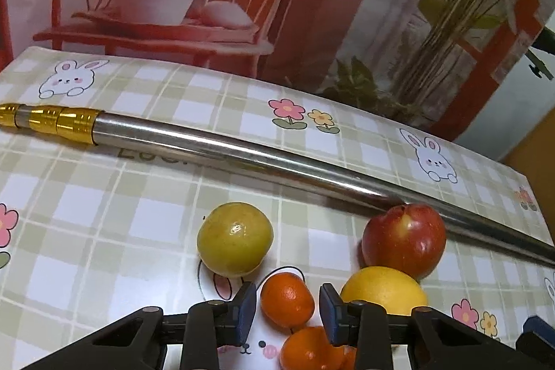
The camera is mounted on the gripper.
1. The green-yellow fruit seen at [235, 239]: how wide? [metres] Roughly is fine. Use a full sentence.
The estimated width of the green-yellow fruit seen at [235, 239] is 0.04 m.
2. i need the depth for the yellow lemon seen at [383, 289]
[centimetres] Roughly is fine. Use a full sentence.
In camera coordinates, the yellow lemon seen at [383, 289] has a depth of 16 cm.
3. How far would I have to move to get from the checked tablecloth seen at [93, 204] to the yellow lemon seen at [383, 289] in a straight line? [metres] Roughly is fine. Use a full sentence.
In the real scene, the checked tablecloth seen at [93, 204] and the yellow lemon seen at [383, 289] are separated by 0.20 m, point to point.
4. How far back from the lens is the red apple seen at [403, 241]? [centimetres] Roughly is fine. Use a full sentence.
The camera sees the red apple seen at [403, 241] at a depth of 19 cm.
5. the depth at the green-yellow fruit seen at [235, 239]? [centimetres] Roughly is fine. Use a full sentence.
In camera coordinates, the green-yellow fruit seen at [235, 239] has a depth of 16 cm.
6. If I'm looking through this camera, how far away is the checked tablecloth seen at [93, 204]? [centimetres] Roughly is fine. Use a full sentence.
The checked tablecloth seen at [93, 204] lies at roughly 18 cm from the camera.
